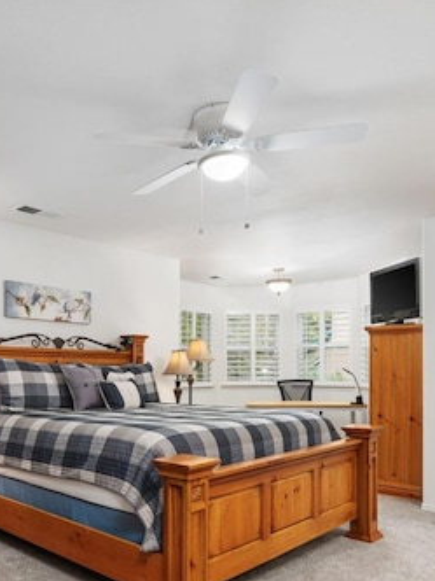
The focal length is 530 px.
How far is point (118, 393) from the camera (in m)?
4.371
